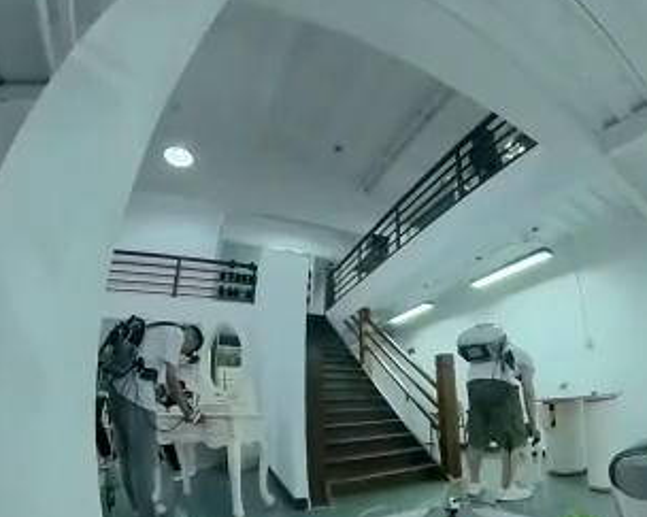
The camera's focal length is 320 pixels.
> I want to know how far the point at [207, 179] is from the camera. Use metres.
roughly 6.728 metres
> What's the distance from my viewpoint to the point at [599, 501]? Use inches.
roughly 47.1 inches
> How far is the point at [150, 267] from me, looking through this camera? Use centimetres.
roughly 620.4 centimetres
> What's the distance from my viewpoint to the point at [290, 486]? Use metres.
roughly 2.333 metres
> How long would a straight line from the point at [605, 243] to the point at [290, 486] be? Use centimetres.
roughly 392.2 centimetres
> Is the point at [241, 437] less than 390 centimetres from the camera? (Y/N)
Y
